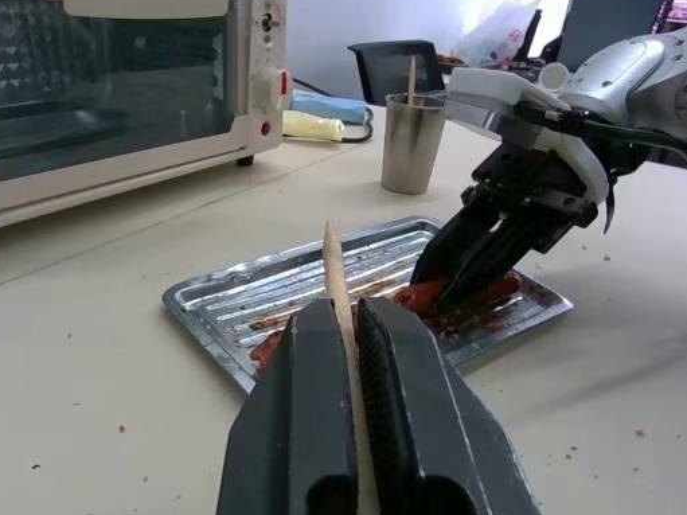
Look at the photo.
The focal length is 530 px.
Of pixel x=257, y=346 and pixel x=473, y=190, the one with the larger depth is pixel x=473, y=190.
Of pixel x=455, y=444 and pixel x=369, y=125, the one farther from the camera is pixel x=369, y=125.
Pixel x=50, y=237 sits 37.3 centimetres from the camera.
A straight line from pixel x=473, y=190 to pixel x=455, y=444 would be 29.0 centimetres long.
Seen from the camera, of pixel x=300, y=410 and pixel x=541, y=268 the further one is pixel x=541, y=268.
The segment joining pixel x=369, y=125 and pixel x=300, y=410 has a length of 72.8 centimetres.
